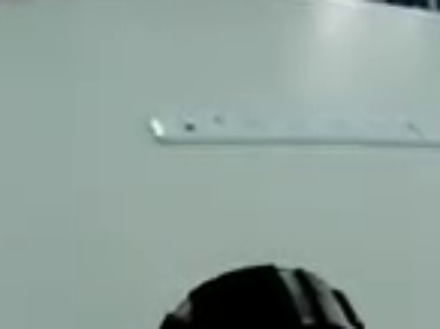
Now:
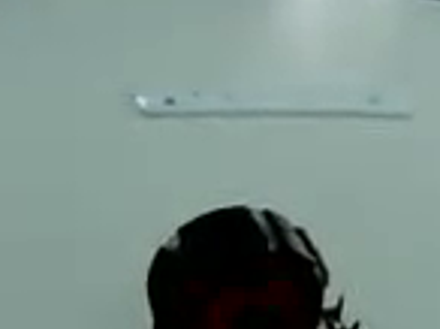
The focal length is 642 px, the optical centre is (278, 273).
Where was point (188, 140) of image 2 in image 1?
[208, 173]
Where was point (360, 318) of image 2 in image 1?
out of view
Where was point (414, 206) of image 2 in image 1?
out of view
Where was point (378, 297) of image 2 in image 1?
out of view
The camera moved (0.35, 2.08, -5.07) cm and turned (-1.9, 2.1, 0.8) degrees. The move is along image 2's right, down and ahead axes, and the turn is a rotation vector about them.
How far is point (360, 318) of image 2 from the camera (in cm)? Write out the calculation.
In image 1: out of view, so can't triangulate
Depth by eye ≈ 39.3 cm
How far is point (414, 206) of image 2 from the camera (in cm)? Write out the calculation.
In image 1: out of view, so can't triangulate
Depth by eye ≈ 51.8 cm
